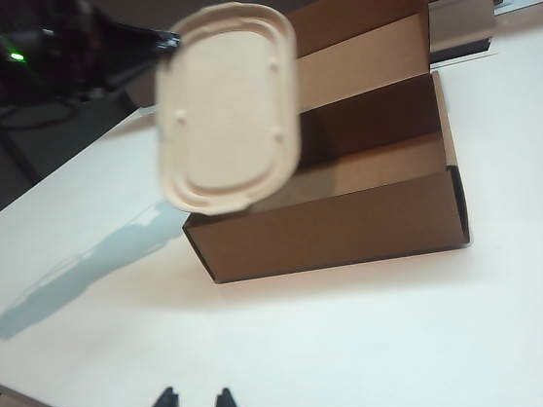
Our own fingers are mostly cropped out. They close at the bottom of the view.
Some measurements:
TCP approach offset of the brown box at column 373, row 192 - 19.6 centimetres
left/right shift for the brown box - right: 9.1 centimetres
the lid at column 226, row 92 ahead of fingertips along the gripper's pointing direction - 30.9 centimetres
